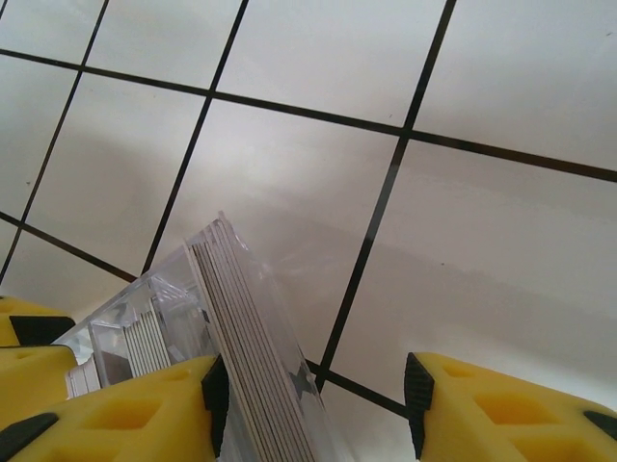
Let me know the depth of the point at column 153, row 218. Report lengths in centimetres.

Depth: 18.9cm.

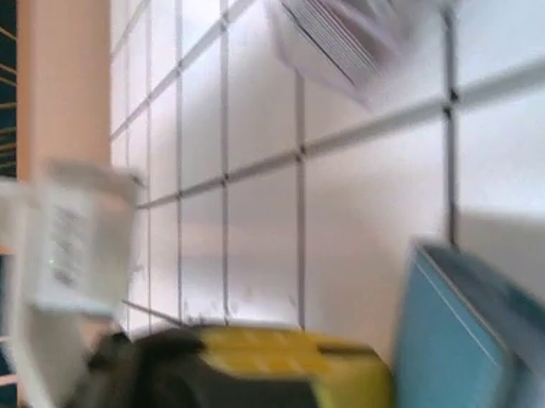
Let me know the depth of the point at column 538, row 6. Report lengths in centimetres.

Depth: 15.7cm.

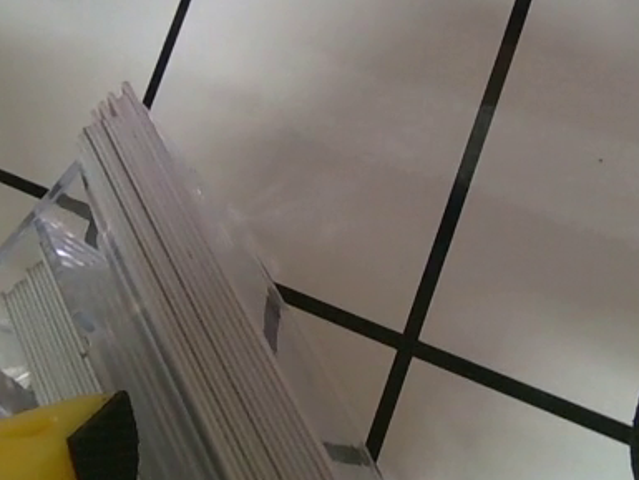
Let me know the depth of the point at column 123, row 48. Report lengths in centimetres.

Depth: 20.4cm.

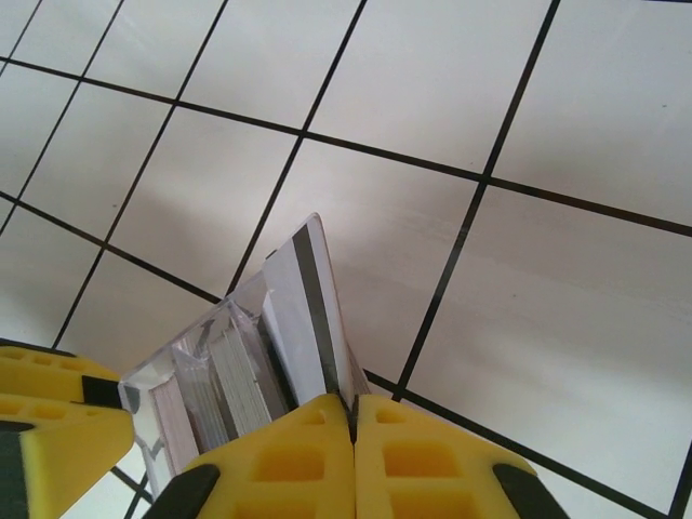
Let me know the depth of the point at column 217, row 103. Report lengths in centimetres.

Depth: 25.7cm.

